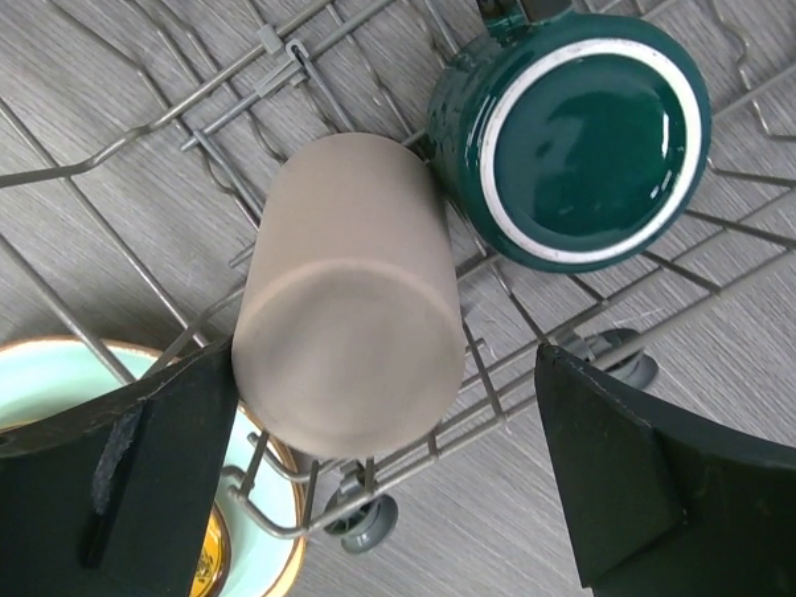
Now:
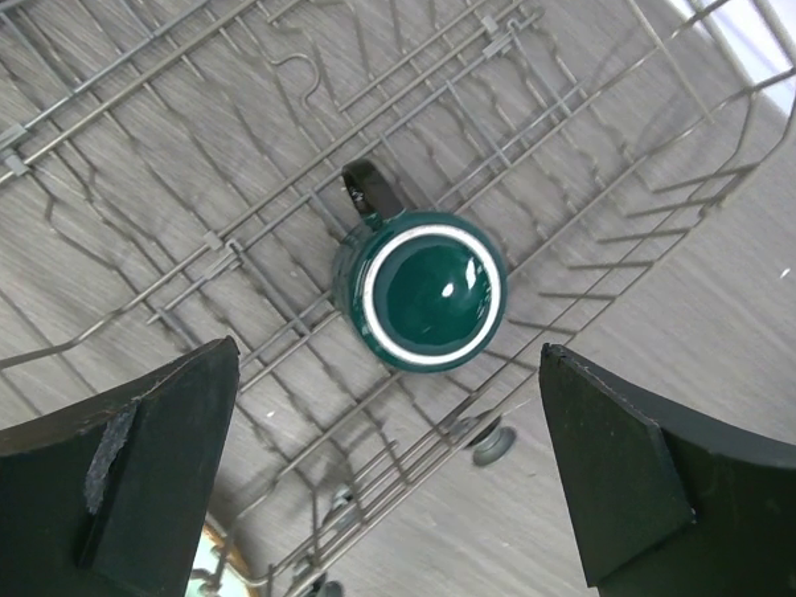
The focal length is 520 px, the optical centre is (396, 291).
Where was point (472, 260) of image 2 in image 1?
[664, 105]
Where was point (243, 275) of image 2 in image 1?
[309, 96]
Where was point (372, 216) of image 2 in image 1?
[503, 21]
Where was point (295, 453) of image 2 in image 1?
hidden
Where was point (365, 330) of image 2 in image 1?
[475, 200]
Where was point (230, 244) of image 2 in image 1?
[292, 47]
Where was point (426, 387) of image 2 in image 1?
[531, 275]
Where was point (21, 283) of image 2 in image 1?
[25, 77]
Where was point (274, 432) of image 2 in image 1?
hidden
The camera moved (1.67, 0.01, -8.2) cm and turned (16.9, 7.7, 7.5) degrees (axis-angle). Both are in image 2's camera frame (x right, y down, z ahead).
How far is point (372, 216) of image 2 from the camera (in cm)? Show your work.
Same point in image 1: (503, 21)
Lens distortion: small
Without the rotation = (503, 21) rotated by (-16.9, -7.7, -7.5) degrees = (402, 191)
Disparity in x = 402 - 372 = 30 px
Pixels from centre = 402 - 396 = 6 px
Depth = (focal length * move right - pixels from centre * move ahead) / disparity = (520 * 1.67 - 6 * (-8.2)) / 30 = (868.4 - (-49.2)) / 30 = 917.6 / 30 = 30.6 cm
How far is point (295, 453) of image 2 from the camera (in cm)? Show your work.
Same point in image 1: hidden, so can't triangulate
Depth ~ 33.6 cm
